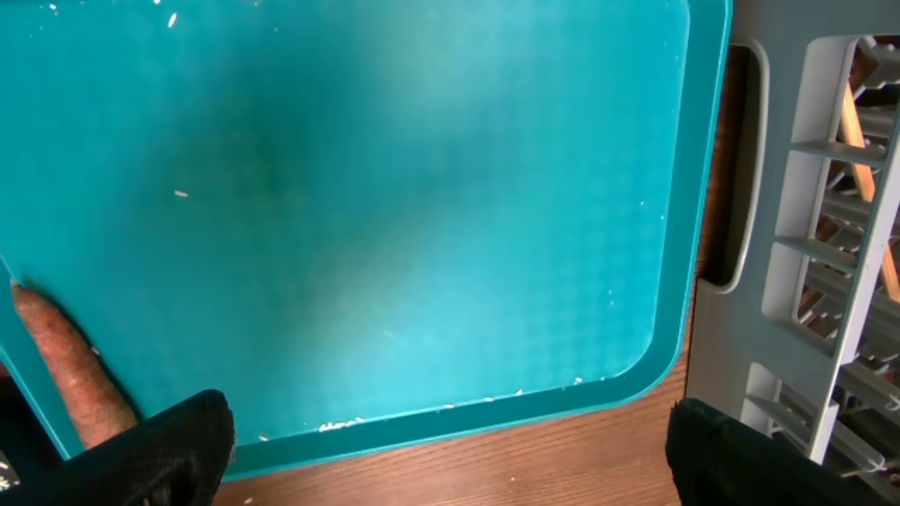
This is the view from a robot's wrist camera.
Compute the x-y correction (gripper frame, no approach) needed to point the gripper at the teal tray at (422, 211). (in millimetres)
17 to the left; 23 down
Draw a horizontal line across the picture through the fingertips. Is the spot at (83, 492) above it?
no
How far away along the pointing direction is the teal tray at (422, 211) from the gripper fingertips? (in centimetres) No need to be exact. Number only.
18
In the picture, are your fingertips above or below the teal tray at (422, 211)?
below
